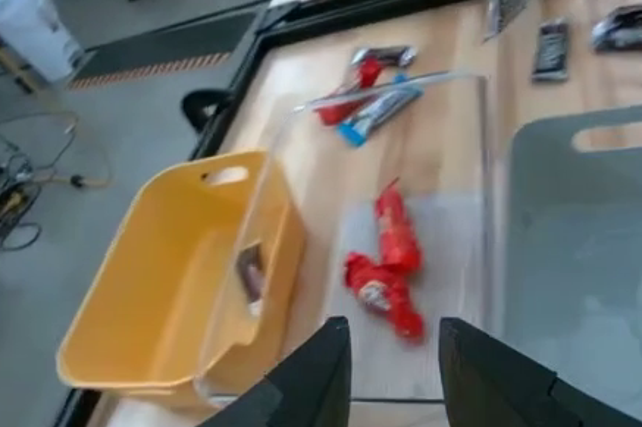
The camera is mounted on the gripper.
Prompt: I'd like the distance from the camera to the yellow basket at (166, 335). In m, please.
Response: 0.411 m

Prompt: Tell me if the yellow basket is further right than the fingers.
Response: No

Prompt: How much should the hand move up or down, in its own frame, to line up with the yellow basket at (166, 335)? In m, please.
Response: 0.151 m down

